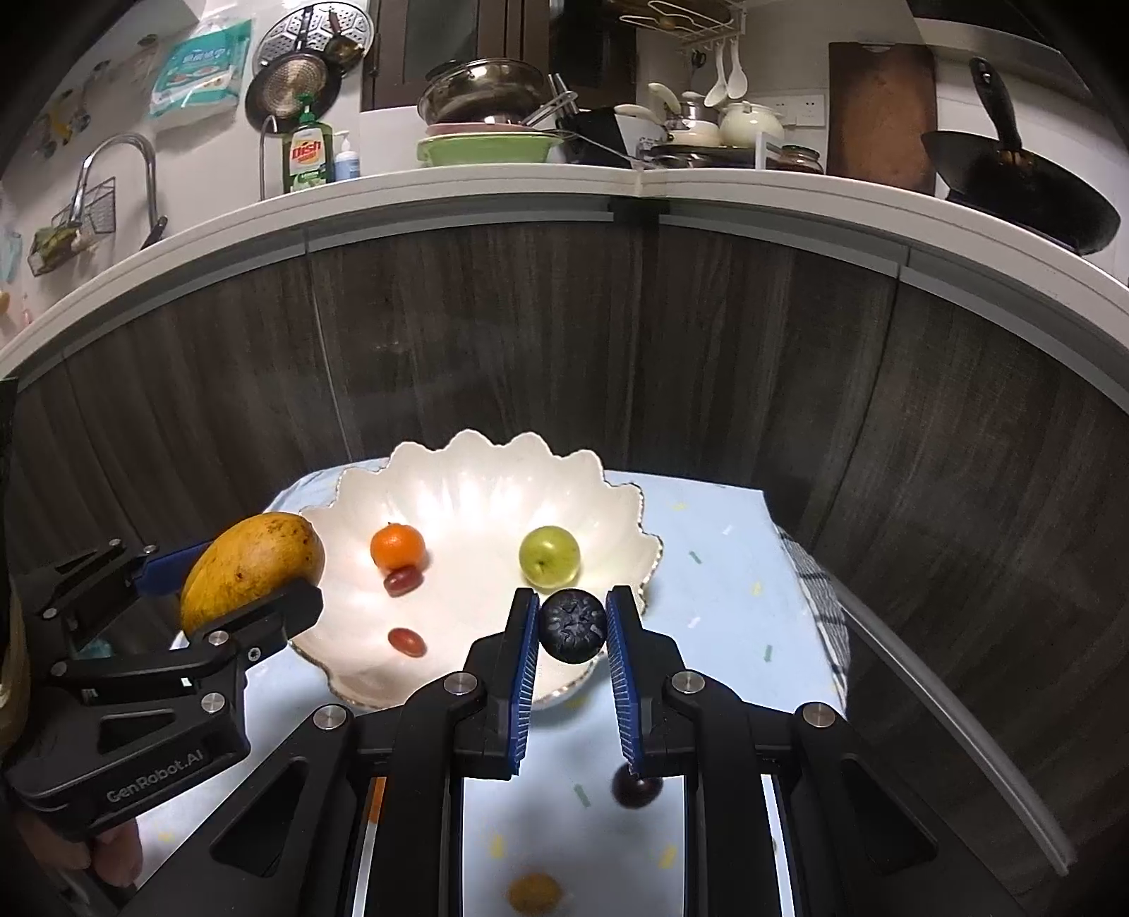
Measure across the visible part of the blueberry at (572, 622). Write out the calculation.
Real span: about 2.0 cm
Edge pixels: (572, 588), (572, 664)
Apparent span = 664 - 588 = 76 px
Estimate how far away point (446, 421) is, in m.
0.580
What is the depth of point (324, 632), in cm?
26.5
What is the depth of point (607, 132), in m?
0.782
